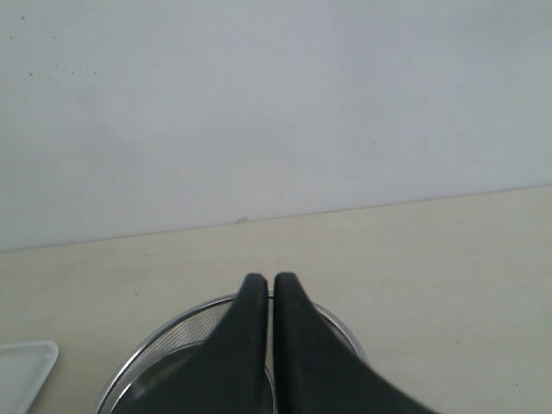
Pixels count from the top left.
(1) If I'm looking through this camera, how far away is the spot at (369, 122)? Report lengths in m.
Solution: Around 0.548 metres
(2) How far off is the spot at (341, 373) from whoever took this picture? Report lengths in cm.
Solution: Around 7.1 centimetres
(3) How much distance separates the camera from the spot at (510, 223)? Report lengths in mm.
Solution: Around 529 millimetres
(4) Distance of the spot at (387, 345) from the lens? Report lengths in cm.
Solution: Around 41.7 centimetres
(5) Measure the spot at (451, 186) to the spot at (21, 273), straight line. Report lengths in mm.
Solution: Around 666 millimetres
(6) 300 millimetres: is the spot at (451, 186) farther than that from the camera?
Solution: Yes
